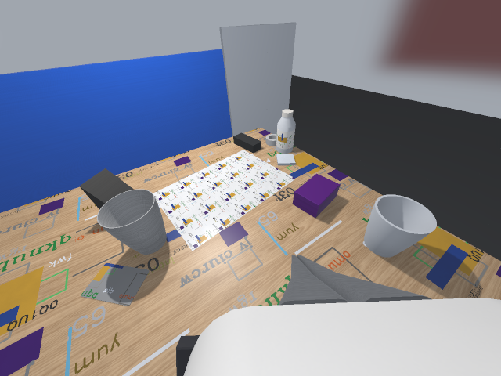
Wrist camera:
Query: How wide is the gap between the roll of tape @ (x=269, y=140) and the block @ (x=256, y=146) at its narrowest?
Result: About 0.031 metres.
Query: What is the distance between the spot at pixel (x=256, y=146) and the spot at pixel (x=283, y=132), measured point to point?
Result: About 0.093 metres.
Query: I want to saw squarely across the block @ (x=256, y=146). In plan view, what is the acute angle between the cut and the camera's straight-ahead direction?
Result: About 46 deg.
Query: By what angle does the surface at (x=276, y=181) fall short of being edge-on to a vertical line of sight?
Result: About 90 deg.
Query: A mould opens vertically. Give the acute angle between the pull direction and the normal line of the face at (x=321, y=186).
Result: About 0 deg.
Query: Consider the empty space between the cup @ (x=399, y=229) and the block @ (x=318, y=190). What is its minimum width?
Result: About 0.079 metres.
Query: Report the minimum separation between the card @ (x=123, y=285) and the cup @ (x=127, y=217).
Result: About 0.024 metres.
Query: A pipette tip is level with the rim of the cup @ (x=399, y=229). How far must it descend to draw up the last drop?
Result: About 0.079 metres.
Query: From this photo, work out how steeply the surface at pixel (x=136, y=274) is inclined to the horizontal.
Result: About 0 deg.
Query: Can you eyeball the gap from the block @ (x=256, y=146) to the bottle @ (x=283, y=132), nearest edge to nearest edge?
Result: About 0.046 metres.
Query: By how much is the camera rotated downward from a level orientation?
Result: About 42 deg.
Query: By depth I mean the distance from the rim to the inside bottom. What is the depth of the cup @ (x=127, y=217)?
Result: About 0.094 metres.
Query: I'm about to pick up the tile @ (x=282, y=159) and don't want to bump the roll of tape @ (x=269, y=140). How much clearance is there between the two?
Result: About 0.063 metres.
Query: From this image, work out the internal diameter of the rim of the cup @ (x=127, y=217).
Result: About 0.080 metres.
